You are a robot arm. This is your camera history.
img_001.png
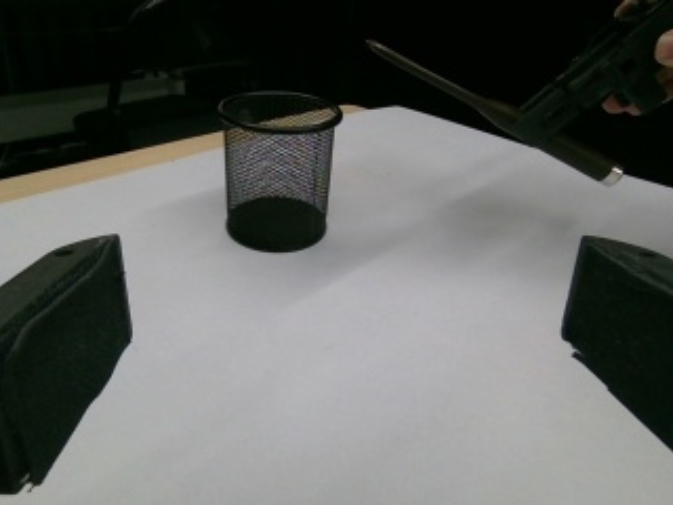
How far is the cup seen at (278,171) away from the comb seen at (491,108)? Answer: 6.6 inches
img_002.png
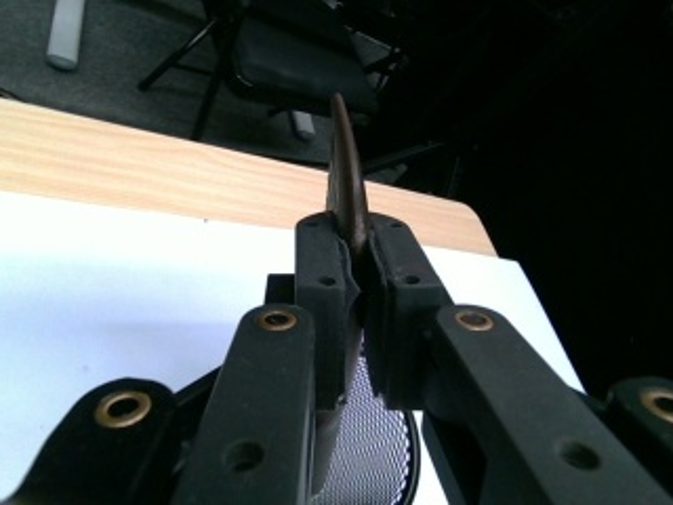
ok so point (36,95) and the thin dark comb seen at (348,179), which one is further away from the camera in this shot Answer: Point (36,95)
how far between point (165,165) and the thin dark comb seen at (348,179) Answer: 11.7 inches
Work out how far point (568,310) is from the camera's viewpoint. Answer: 48.1 inches
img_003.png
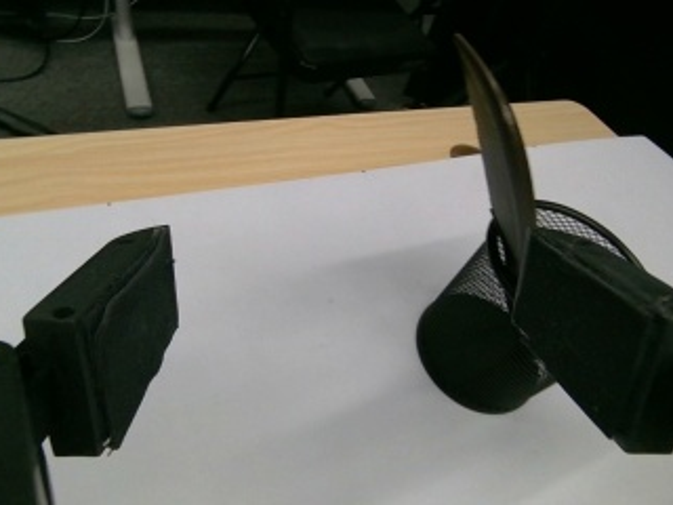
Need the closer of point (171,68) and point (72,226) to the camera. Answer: Point (72,226)
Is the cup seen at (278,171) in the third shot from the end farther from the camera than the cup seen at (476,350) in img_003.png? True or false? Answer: True
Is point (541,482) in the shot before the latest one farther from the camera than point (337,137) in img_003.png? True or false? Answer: False
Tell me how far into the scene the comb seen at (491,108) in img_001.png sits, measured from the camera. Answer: 13.7 inches
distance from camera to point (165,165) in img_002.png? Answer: 14.3 inches
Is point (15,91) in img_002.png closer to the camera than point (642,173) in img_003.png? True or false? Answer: False
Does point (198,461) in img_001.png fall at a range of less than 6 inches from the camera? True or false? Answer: False
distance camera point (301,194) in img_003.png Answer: 13.9 inches
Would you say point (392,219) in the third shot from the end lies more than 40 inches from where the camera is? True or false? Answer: False
